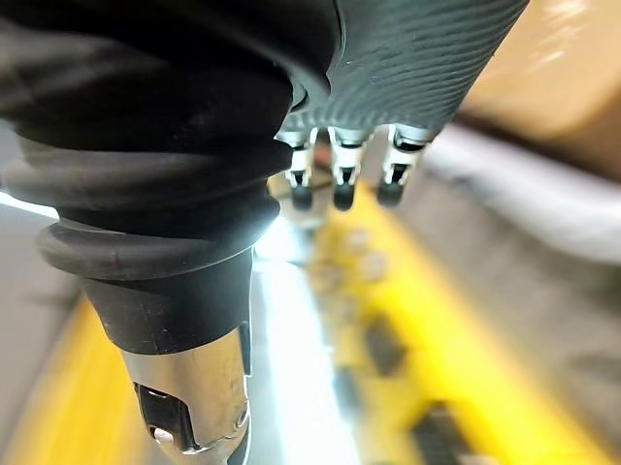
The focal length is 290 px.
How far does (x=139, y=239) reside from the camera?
0.060 meters

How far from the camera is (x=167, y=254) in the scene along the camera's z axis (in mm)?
62

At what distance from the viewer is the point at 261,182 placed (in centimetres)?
7.1

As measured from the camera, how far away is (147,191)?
54 millimetres

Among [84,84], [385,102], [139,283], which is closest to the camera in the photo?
[84,84]

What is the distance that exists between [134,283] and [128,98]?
1.52 inches

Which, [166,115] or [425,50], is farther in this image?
[425,50]

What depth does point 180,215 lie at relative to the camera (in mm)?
61

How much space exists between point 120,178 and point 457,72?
0.088m

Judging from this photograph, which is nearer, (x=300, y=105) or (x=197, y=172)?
(x=197, y=172)

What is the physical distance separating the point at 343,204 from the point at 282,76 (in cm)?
11.6

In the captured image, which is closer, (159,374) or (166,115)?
(166,115)

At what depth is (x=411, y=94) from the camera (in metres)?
0.088

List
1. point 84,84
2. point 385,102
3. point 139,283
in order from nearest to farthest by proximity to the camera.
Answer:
point 84,84 → point 139,283 → point 385,102

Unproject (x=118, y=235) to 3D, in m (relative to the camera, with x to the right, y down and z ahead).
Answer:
(-0.038, -0.002, 0.060)

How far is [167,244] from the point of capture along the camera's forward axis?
6.2cm

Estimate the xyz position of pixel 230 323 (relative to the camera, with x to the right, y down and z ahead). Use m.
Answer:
(-0.020, 0.022, 0.081)

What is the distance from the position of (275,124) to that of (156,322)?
55 millimetres

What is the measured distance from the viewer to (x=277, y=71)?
0.062m

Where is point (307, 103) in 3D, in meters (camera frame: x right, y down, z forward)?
(0.001, -0.039, 0.081)

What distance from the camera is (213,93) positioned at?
0.054 metres

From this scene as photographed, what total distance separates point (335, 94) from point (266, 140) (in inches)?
1.40

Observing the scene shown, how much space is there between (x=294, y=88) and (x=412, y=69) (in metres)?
0.034
